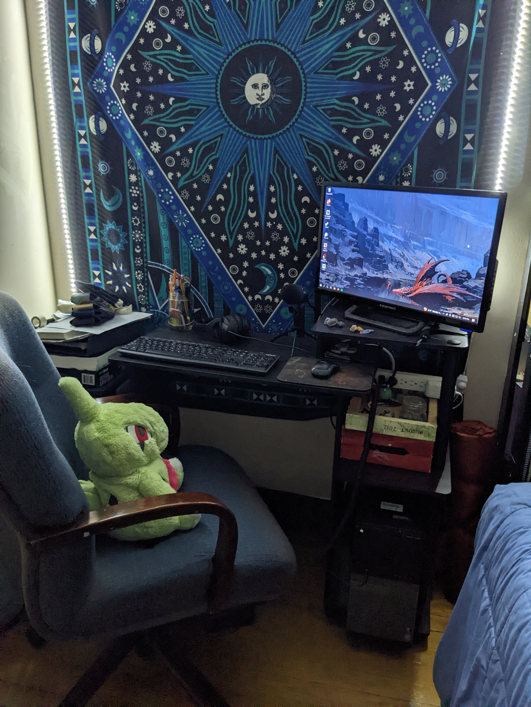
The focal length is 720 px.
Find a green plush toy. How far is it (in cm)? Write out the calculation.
Pixel: (125, 458)
Edge pixels: (76, 379), (168, 533)
Size in pixels = √((168 − 76)² + (533 − 379)²) = 179 px
Real size ≈ 42.1 cm
Depth = focal length × real size / size in pixels = 720 × 42.1 / 179 = 169.3 cm
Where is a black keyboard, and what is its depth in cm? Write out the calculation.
Pixel: (200, 355)
Edge pixels: (122, 346), (274, 363)
Size in pixels = √((274 − 122)² + (363 − 346)²) = 153 px
Real size ≈ 42.6 cm
Depth = focal length × real size / size in pixels = 720 × 42.6 / 153 = 200.5 cm
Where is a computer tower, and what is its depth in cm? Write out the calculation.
Pixel: (382, 568)
Edge pixels: (373, 635), (393, 491)
Size in pixels = √((393 − 373)² + (635 − 491)²) = 145 px
Real size ≈ 40.0 cm
Depth = focal length × real size / size in pixels = 720 × 40.0 / 145 = 198.6 cm
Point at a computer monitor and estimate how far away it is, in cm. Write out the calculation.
Pixel: (412, 249)
Edge pixels: (320, 234), (494, 263)
Size in pixels = √((494 − 320)² + (263 − 234)²) = 176 px
Real size ≈ 47.3 cm
Depth = focal length × real size / size in pixels = 720 × 47.3 / 176 = 193.5 cm
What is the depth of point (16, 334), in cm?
167.5
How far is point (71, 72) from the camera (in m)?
2.226
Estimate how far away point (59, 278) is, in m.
2.465
